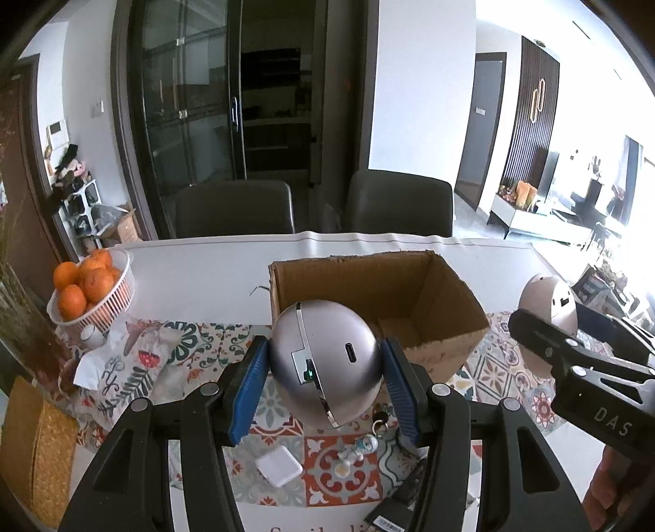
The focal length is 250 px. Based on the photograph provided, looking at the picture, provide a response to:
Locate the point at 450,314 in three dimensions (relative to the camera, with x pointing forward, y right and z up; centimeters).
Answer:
(32.0, 17.6, -5.1)

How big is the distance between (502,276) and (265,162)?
10.446ft

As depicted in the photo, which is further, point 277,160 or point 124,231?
point 277,160

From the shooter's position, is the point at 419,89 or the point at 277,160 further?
the point at 277,160

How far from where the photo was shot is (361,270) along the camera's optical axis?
1.111 ft

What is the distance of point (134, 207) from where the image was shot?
4.414 feet

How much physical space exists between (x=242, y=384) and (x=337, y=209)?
1762mm

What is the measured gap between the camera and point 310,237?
63.9cm

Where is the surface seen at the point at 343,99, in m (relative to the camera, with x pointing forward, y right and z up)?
(1.234, 0.114, 1.078)

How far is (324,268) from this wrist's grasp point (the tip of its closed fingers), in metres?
0.197

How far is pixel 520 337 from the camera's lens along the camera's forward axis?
108 mm

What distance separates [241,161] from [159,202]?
69.9 centimetres

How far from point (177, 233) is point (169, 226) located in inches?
47.23

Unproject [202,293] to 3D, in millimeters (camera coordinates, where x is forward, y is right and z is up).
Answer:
(476, -251, -31)

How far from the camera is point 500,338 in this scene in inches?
15.80

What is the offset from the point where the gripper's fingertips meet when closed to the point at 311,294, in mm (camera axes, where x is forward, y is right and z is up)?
(216, -18, 13)

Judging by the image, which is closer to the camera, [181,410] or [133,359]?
[181,410]

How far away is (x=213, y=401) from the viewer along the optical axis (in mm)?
67

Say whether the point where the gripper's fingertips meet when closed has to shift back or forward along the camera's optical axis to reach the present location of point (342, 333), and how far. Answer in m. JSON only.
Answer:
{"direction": "back", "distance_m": 0.022}

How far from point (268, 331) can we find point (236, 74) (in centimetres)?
139.4

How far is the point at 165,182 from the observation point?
1392mm

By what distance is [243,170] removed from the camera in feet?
4.555

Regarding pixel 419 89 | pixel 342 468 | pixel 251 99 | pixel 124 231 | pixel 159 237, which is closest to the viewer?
pixel 342 468

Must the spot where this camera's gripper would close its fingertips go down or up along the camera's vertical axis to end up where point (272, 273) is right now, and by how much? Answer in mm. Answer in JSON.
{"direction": "up", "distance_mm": 40}

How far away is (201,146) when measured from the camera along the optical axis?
4.155 ft

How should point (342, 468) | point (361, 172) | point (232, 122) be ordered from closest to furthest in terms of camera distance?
1. point (342, 468)
2. point (361, 172)
3. point (232, 122)

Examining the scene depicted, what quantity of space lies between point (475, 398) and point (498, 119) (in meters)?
3.026
